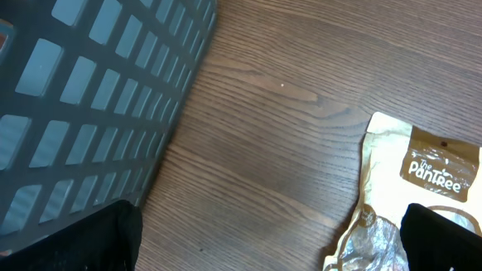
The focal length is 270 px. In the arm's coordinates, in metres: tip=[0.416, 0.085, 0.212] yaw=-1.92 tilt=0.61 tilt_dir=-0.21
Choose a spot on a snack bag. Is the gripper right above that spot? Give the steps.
Snack bag: pixel (427, 170)
Spot straight below the gripper: (282, 179)
Error right in the image ≈ 0.150 m
Error up in the image ≈ 0.012 m
Image right, in the arm's axes = (cos(yaw), sin(yaw)) = (cos(-1.92), sin(-1.92)) = (-0.342, -0.940)
Image up, in the arm's axes = (-sin(yaw), cos(yaw)) = (0.940, -0.342)
Move = error right * image right + error up * image up = 0.150 * (-0.342, -0.940) + 0.012 * (0.940, -0.342) = (-0.040, -0.145) m
Target = tip + move = (0.416, 0.085) + (-0.040, -0.145) = (0.376, -0.060) m
Distance to move = sqrt((-0.040)^2 + (-0.145)^2) = 0.150 m
Lined up (within 0.02 m)? 0.150 >= 0.02, so no
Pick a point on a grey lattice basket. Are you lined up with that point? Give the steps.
Grey lattice basket: pixel (105, 31)
Spot straight below the gripper: (282, 179)
Error right in the image ≈ -0.095 m
Error up in the image ≈ 0.092 m
Image right, in the arm's axes = (cos(yaw), sin(yaw)) = (cos(-1.92), sin(-1.92)) = (-0.342, -0.940)
Image up, in the arm's axes = (-sin(yaw), cos(yaw)) = (0.940, -0.342)
Move = error right * image right + error up * image up = -0.095 * (-0.342, -0.940) + 0.092 * (0.940, -0.342) = (0.119, 0.058) m
Target = tip + move = (0.416, 0.085) + (0.119, 0.058) = (0.535, 0.143) m
Distance to move = sqrt(0.119^2 + 0.058^2) = 0.132 m
Lined up (within 0.02 m)? 0.132 >= 0.02, so no
